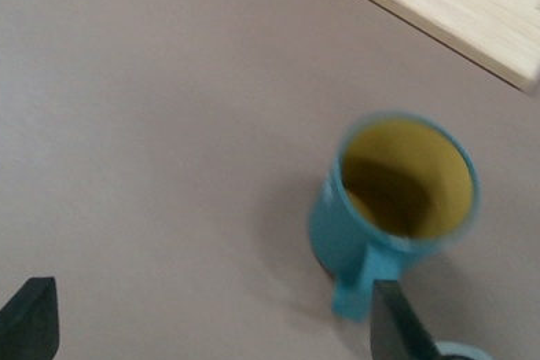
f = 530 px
Compute the x-y correction (tool frame, no approach) needed to point the gripper at the wooden cutting board at [507, 21]. right: 24.9cm / up: 11.4cm
Which side of the fingers is the cup on, and how far over? right: 12.7cm
How much further along its pointing direction must the tool tip go to reach the level of the cup? 18.4cm
Moving forward 50cm along where it's aimed, does the hand stay short of the wooden cutting board at [507, 21]? no
